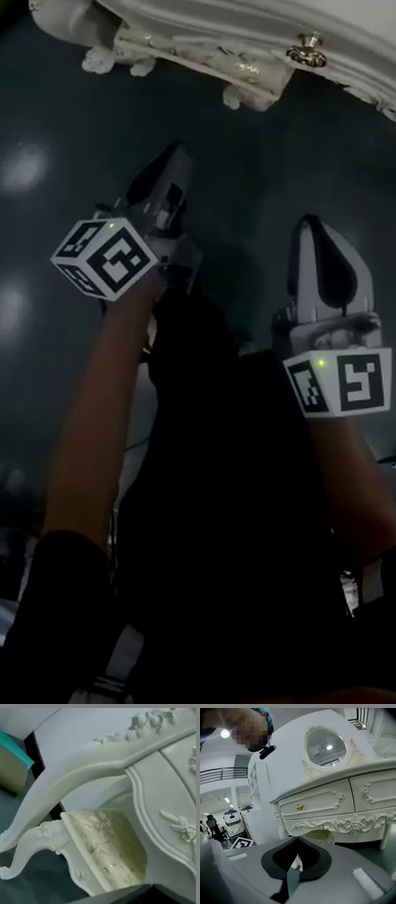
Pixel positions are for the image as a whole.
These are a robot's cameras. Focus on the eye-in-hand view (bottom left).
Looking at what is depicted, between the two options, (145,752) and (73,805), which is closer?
(145,752)

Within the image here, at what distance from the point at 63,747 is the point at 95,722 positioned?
225 mm

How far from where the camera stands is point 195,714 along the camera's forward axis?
6.50 inches

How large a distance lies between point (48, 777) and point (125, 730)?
16.3 centimetres

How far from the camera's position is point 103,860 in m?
0.23

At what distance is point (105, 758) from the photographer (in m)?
0.22

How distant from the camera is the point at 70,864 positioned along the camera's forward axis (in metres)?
0.25

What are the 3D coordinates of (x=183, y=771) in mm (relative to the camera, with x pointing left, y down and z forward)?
(-128, -60, 164)

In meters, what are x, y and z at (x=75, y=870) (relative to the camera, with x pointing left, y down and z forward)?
(0.050, 0.125, 0.242)

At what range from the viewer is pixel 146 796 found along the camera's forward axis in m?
0.19

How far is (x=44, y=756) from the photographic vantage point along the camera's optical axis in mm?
810

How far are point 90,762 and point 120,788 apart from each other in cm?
35.4

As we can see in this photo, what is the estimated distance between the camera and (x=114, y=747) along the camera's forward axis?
0.724ft

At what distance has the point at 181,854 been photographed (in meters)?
0.17

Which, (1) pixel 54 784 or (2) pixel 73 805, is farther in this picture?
(2) pixel 73 805

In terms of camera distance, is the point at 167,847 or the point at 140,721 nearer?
the point at 167,847

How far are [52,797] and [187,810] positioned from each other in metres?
0.26
